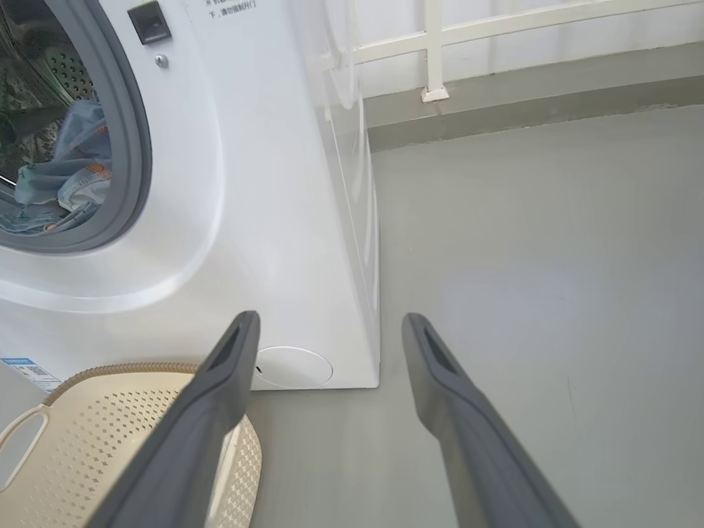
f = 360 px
**Question:** Depth-wise, which is further back, the spot at (136, 74) or the white railing near (433, 45)?
(a) the spot at (136, 74)
(b) the white railing near (433, 45)
**Answer:** b

**Question:** Say the depth of the spot at (89, 205).
(a) 21.3 centimetres
(b) 81.2 centimetres
(c) 52.0 centimetres
(d) 33.3 centimetres
**Answer:** d

**Question:** Estimate depth: the spot at (282, 268).
(a) 20.2 centimetres
(b) 32.8 centimetres
(c) 53.2 centimetres
(d) 86.3 centimetres
**Answer:** b

**Question:** Is it the spot at (258, 95) or the spot at (78, 318) that's closer to the camera?
(a) the spot at (78, 318)
(b) the spot at (258, 95)
**Answer:** b

**Question:** Depth reading at the spot at (660, 78)?
(a) 134.5 centimetres
(b) 85.6 centimetres
**Answer:** b

**Question:** Tell me how far into the scene the spot at (496, 154) sits, measured from the camera.
(a) 362.5 centimetres
(b) 86.5 centimetres
(c) 177.1 centimetres
(d) 42.2 centimetres
**Answer:** b

